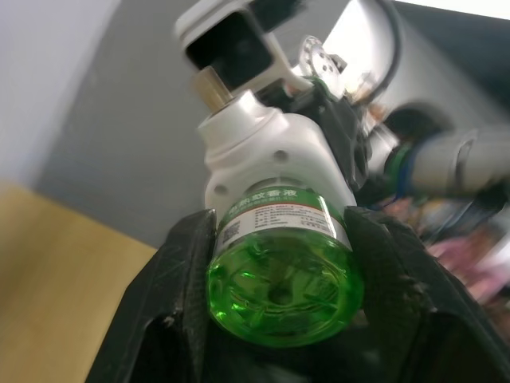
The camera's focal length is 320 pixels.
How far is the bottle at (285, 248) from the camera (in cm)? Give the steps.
True span ≈ 4.7 cm
Opposite edges: (285, 186), (285, 346)
Span in pixels = 346 - 186 = 160 px
Distance = focal length × true span / span in pixels = 320 × 4.7 / 160 = 9.4 cm
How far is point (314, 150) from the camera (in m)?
0.107
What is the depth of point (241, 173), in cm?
11.3
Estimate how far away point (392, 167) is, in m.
0.293
